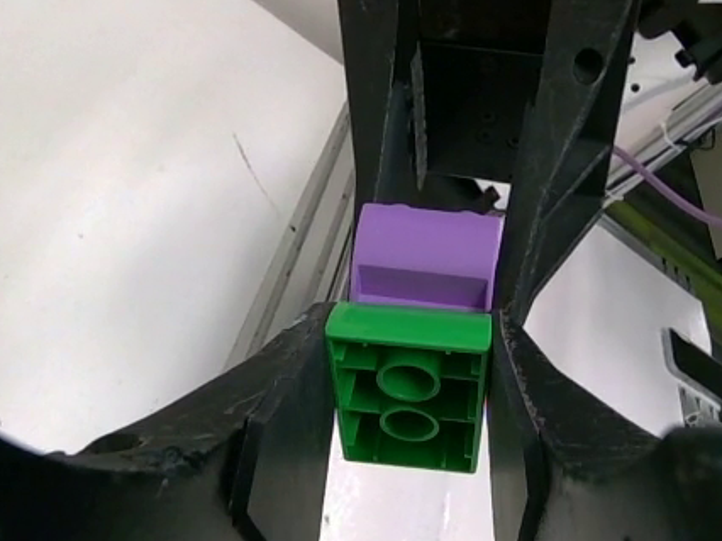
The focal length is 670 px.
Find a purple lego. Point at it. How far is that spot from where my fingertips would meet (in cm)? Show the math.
Where the fingertips would meet: pixel (410, 325), depth ≈ 14.9 cm
Purple lego: pixel (416, 256), depth ≈ 15.0 cm
Forward = object depth - fingertip depth = 15.0 - 14.9 = 0.1 cm
Right of the fingertips ≈ 0.1 cm
Down from the fingertips ≈ -1.5 cm
Distance = sqrt(forward^2 + right^2 + down^2) = sqrt(0.1^2 + 0.1^2 + (-1.5)^2) = 1.5 cm
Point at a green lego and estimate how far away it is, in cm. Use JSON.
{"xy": [409, 363], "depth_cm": 13.2}
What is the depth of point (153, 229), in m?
0.529
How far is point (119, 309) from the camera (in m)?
0.476
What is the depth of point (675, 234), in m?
3.369
